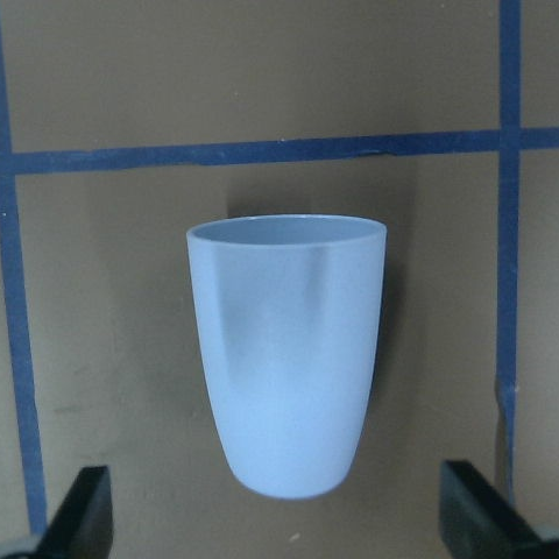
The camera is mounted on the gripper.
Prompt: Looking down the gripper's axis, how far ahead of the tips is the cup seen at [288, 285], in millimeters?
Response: Around 28 mm

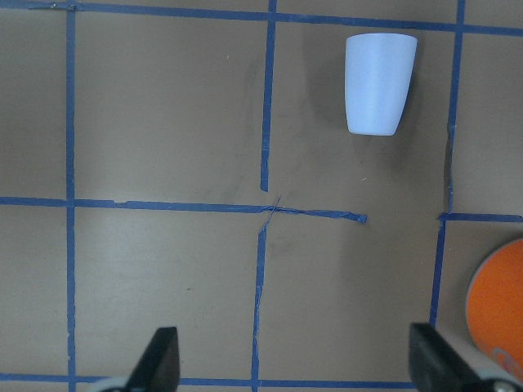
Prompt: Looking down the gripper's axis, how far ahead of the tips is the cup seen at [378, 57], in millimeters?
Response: Around 265 mm

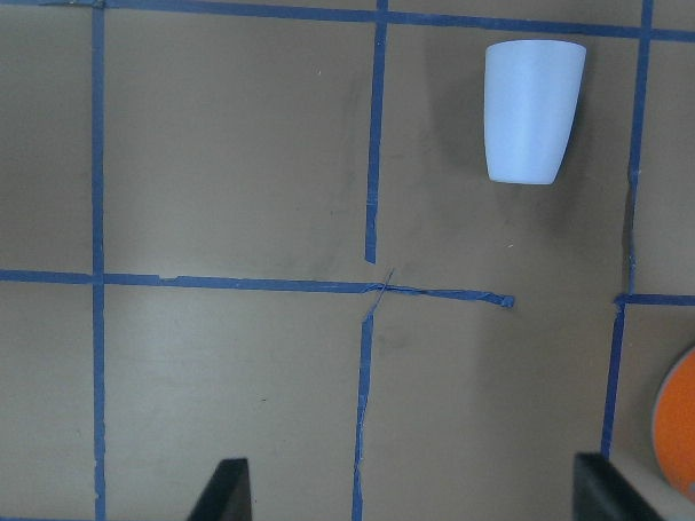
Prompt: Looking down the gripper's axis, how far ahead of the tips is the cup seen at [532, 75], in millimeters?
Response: Around 264 mm

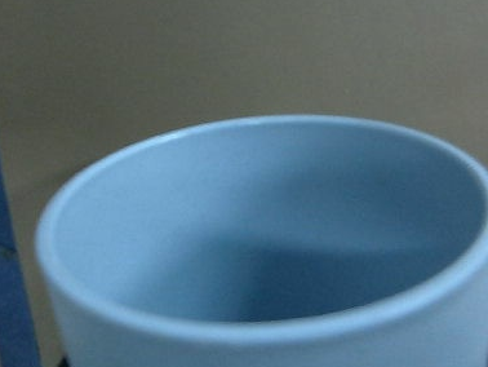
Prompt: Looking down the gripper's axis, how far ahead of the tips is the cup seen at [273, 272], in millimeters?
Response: Around 6 mm

